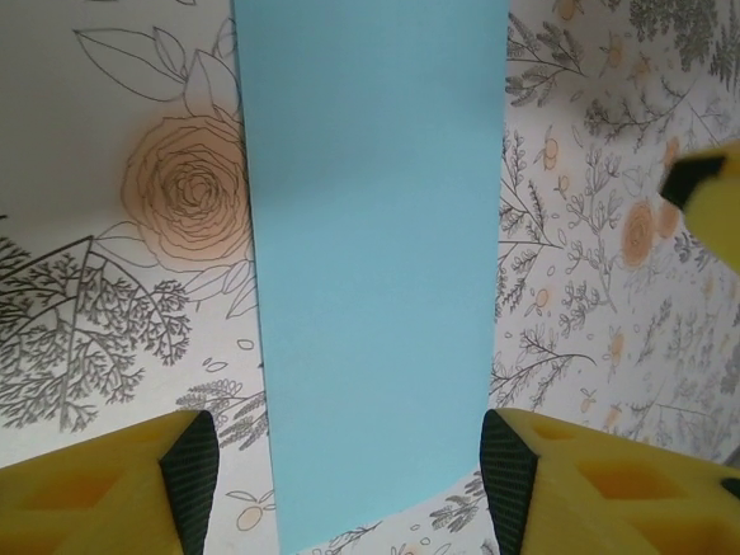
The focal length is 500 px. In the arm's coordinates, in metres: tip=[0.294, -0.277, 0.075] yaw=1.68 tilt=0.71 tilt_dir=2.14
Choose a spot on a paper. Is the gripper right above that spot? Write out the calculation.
Paper: at (373, 46)
Going straight down, the gripper lands at: (220, 348)
Offset right in the picture ~ 0.055 m
Offset up in the picture ~ 0.088 m
Picture right, in the arm's axes = (cos(yaw), sin(yaw)) = (cos(1.68), sin(1.68)) = (-0.109, 0.994)
Picture up, in the arm's axes = (-sin(yaw), cos(yaw)) = (-0.994, -0.109)
Move = offset right * picture right + offset up * picture up = 0.055 * (-0.109, 0.994) + 0.088 * (-0.994, -0.109) = (-0.093, 0.045) m
Target = tip + move = (0.294, -0.277) + (-0.093, 0.045) = (0.201, -0.232) m
Length of the move = sqrt((-0.093)**2 + 0.045**2) = 0.103 m
Lined up (within 0.02 m)? 0.103 >= 0.02, so no
